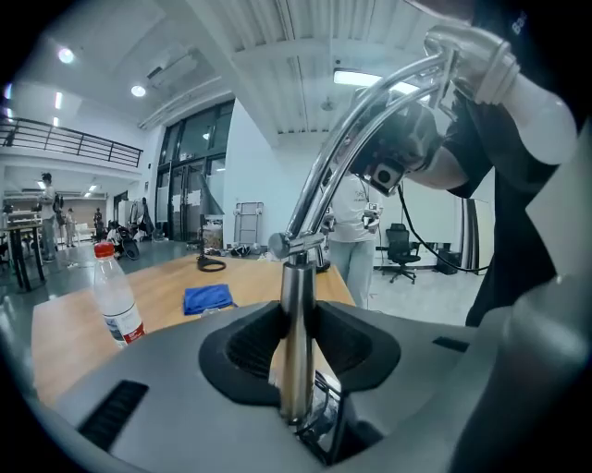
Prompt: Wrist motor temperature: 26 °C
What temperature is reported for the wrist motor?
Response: 26 °C

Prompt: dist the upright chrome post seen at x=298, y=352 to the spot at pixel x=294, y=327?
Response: 0.03 metres.

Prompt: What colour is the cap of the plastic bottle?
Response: The cap of the plastic bottle is red.

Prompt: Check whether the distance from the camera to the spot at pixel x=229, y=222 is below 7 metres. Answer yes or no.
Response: Yes.

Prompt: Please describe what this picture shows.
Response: A fisheye view from a gripper shows its dark jaws around a shiny metal post, with a wooden table holding a bottle and a folded cloth, and people standing in a large indoor space beyond.

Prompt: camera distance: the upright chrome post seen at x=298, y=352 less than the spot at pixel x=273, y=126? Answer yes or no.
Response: Yes.

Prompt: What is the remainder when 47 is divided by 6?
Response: 5

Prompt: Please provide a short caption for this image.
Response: Gripper at a metal post in a workspace

